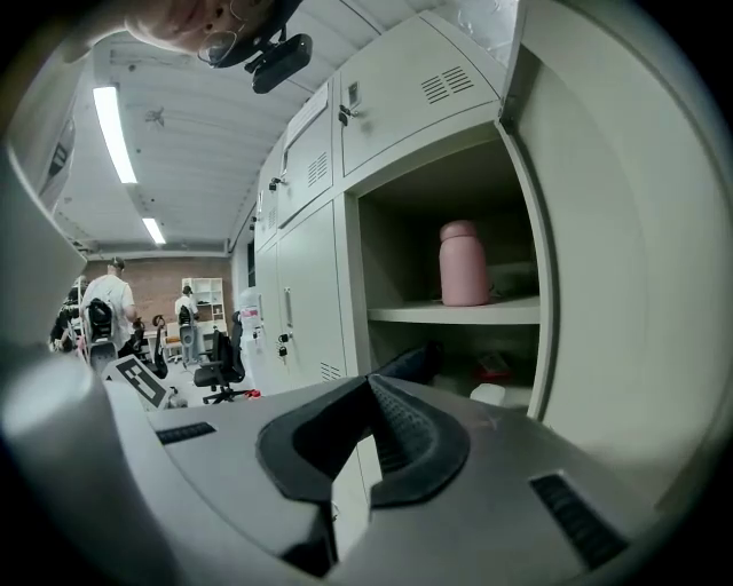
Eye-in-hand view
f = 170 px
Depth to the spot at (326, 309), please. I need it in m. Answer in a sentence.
I'd say 0.32 m.
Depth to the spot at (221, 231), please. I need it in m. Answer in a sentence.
I'd say 3.25 m.
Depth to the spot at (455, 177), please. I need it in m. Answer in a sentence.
I'd say 0.26 m.
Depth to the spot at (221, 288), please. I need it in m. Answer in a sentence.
I'd say 3.74 m.
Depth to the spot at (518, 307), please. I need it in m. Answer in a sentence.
I'd say 0.17 m.
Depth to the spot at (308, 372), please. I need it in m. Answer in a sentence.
I'd say 0.39 m.
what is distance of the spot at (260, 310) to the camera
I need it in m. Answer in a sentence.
The depth is 0.65 m.
